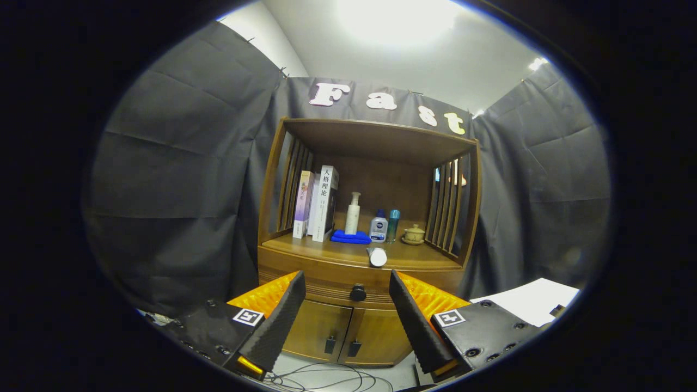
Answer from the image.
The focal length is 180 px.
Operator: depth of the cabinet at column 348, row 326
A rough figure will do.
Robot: 373 mm.
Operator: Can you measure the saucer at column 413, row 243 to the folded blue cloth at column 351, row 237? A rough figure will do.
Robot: Straight line: 238 mm.
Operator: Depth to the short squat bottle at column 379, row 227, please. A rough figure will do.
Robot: Maybe 626 mm.
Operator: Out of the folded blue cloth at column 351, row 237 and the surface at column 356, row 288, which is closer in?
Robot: The surface at column 356, row 288, it seems.
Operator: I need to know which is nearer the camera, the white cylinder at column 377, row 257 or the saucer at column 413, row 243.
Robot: The white cylinder is nearer the lens.
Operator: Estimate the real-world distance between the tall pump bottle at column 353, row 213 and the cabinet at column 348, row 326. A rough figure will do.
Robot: Estimated: 435 mm.
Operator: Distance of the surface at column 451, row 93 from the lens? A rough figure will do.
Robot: The depth is 1444 mm.
